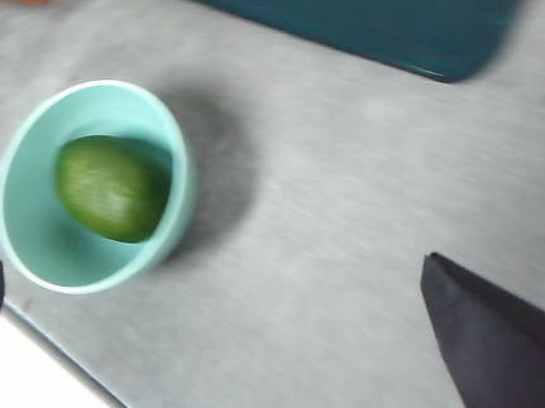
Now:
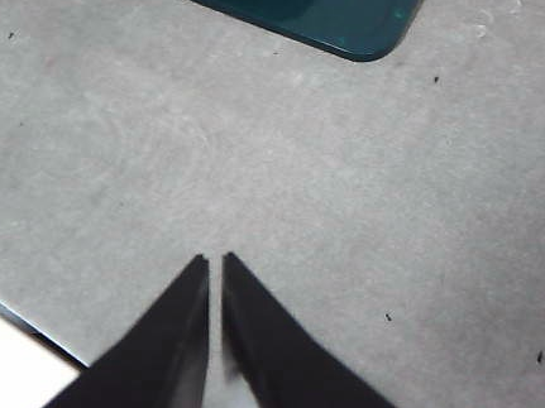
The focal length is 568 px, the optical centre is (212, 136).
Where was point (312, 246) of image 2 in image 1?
[401, 316]
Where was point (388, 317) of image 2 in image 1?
out of view
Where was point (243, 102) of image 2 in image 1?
[314, 142]
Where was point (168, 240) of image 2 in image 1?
[241, 305]
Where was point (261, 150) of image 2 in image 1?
[336, 200]
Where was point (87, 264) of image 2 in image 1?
[162, 330]
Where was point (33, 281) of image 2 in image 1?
[112, 346]
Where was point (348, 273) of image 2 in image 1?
hidden
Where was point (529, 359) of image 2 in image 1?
out of view
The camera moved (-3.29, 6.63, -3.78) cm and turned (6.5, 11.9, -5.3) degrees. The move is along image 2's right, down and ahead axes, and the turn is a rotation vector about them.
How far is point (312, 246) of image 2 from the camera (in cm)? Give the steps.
In image 1: (401, 316)
Lens distortion: small
Without the rotation = (401, 316) rotated by (-6.5, -11.9, 5.3) degrees = (262, 392)
Disparity in y = 392 - 246 = 146 px
Pixels from centre = 392 - 136 = 256 px
Depth = (focal length * move down - pixels from centre * move ahead) / disparity = (568 * 6.63 - 256 * (-3.78)) / 146 = (3765.84 - (-967.68)) / 146 = 4733.52 / 146 = 32.4 cm
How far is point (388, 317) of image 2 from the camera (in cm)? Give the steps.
In image 1: out of view, so can't triangulate
Depth: about 30.5 cm
